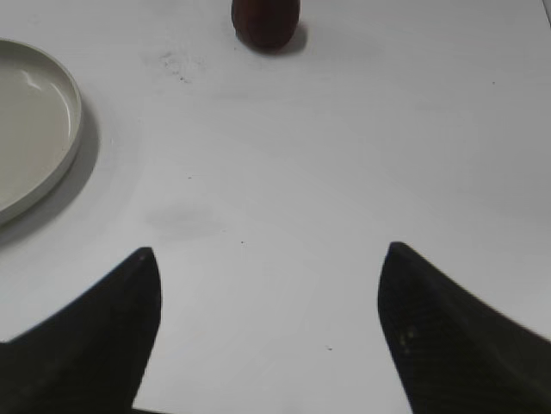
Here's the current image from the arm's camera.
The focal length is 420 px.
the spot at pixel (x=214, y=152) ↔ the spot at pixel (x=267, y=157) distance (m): 0.047
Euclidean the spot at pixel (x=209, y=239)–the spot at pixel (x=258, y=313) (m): 0.070
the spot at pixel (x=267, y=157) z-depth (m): 0.373
